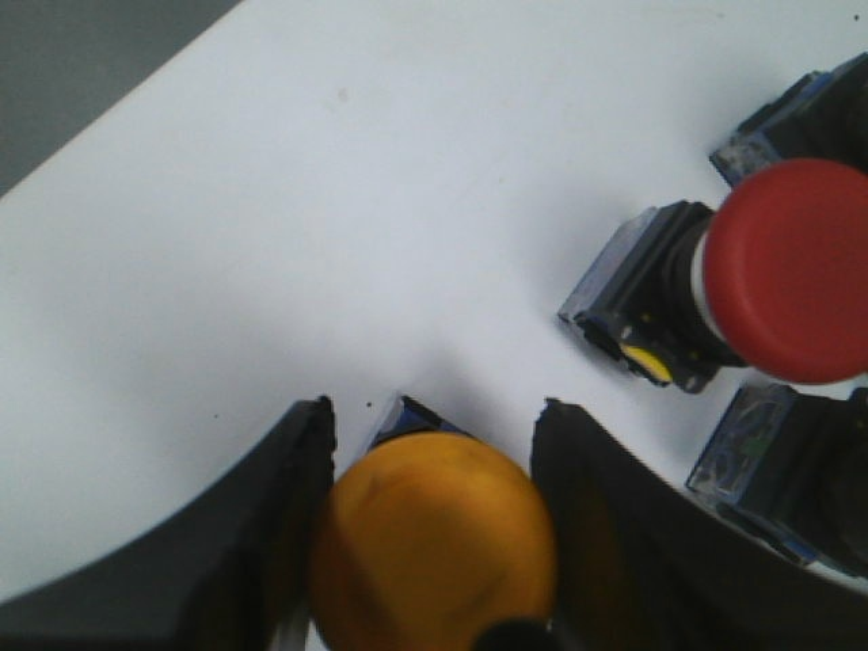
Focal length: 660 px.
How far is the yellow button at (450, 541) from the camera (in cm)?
10.0
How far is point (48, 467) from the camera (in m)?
0.16
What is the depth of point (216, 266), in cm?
17.0
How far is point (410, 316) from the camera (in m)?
0.18
